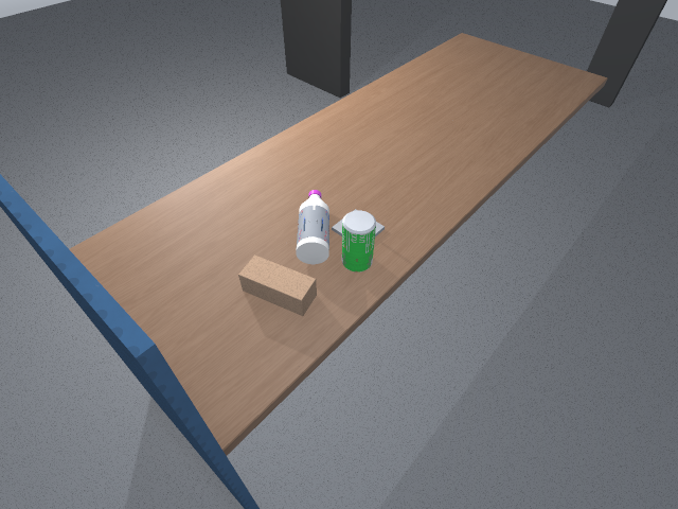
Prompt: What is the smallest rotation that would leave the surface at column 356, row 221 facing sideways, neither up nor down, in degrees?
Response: Around 90°.

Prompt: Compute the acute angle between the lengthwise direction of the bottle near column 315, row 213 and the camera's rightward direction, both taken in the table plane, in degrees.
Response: Around 89°.

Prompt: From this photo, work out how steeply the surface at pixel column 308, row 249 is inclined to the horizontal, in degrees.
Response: Around 90°.

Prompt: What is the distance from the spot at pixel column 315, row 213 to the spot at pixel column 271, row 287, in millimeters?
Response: Around 204 mm.

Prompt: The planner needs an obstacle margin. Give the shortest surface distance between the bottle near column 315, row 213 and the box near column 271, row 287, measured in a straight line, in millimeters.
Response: Around 53 mm.

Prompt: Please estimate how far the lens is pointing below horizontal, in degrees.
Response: Around 48°.

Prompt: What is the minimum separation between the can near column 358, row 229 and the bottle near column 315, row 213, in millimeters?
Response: Around 27 mm.

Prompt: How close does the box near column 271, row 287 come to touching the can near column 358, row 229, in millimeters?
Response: Around 90 mm.

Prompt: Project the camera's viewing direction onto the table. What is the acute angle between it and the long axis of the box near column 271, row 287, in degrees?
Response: Around 64°.

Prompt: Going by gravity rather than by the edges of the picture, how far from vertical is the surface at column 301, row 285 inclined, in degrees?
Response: Around 90°.

